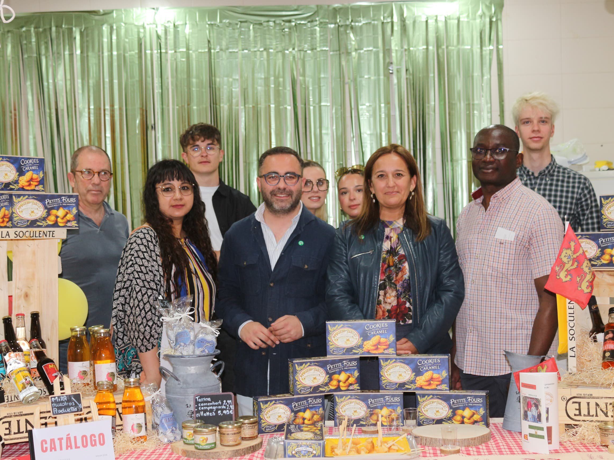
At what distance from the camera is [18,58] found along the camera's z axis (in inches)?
202

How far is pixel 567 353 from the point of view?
217cm

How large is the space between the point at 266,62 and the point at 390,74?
3.43ft

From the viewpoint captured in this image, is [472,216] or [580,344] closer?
[580,344]

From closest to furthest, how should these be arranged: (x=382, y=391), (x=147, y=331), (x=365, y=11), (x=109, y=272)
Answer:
(x=382, y=391), (x=147, y=331), (x=109, y=272), (x=365, y=11)

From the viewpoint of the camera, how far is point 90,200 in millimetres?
3467

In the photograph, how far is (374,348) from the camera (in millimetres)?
2171

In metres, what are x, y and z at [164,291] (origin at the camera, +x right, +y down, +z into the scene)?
(-0.61, 0.27, 2.61)

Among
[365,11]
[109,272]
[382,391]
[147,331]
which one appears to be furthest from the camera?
[365,11]

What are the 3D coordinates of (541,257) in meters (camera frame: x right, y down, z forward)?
(0.99, 0.12, 2.58)

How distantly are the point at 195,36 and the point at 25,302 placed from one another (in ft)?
11.0

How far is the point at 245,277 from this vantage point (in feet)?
9.31

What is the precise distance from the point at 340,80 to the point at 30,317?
11.2ft

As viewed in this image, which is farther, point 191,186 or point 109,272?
point 109,272

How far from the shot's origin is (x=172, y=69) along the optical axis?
16.7ft

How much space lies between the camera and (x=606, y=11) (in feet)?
16.5

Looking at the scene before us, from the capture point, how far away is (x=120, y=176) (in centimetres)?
511

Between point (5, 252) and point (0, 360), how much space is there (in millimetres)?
434

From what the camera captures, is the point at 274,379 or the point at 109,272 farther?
the point at 109,272

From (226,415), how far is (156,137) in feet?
11.6

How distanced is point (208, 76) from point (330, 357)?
3.50 metres

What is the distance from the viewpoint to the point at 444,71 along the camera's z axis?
503cm

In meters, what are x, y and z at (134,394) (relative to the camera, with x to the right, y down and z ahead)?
(-0.58, 0.56, 2.04)
